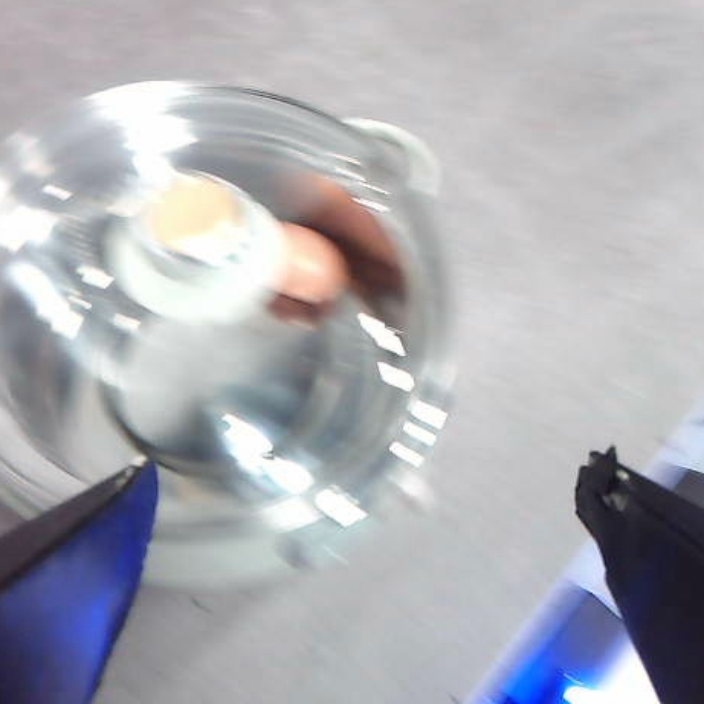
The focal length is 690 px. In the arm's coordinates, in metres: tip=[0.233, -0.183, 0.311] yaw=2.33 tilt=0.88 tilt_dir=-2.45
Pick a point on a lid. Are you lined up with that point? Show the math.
Lid: at (185, 275)
Where the gripper would land if it went straight down: (327, 648)
Gap right in the picture ≈ -0.070 m
Gap up in the picture ≈ 0.128 m
Picture right, in the arm's axes = (cos(yaw), sin(yaw)) = (cos(2.33), sin(2.33)) = (-0.688, 0.725)
Picture up, in the arm's axes = (-sin(yaw), cos(yaw)) = (-0.725, -0.688)
Move = gap right × picture right + gap up × picture up = -0.070 × (-0.688, 0.725) + 0.128 × (-0.725, -0.688) = (-0.045, -0.139) m
Target = tip + move = (0.233, -0.183) + (-0.045, -0.139) = (0.188, -0.322) m
Length of the move = √((-0.045)² + (-0.139)²) = 0.146 m
Lined up (within 0.02 m)? 0.146 ≥ 0.02, so no
